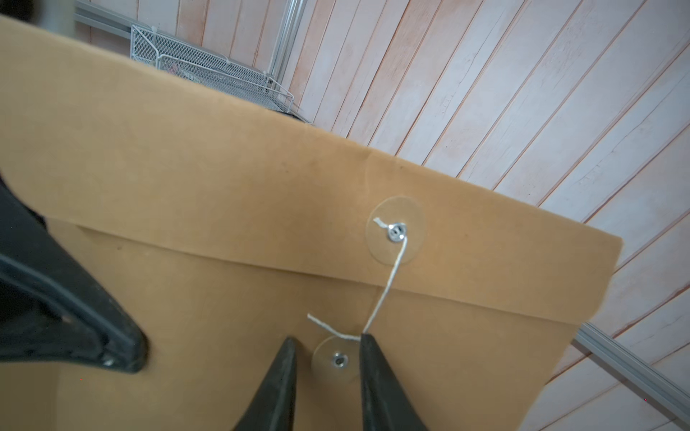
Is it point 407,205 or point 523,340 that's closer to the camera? For point 407,205 versus point 523,340, closer to the camera is point 407,205.
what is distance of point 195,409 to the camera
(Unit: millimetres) In this image, the depth of point 195,409 is roughly 96 millimetres.
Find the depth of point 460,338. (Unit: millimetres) The depth at point 460,338 is 103 millimetres.
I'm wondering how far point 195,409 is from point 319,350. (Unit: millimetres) The distance separating point 319,350 and point 195,409 is roughly 54 millimetres.
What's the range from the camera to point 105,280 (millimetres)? Along the camera's viewing axis, point 105,280 is 79 millimetres out.
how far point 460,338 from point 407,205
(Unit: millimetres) A string stretched from point 460,338 to point 407,205 would measure 64 millimetres.
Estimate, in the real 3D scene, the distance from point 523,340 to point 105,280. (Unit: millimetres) The distance from point 523,340 to point 105,280 is 170 millimetres.
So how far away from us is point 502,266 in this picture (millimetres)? The depth at point 502,266 is 97 millimetres.
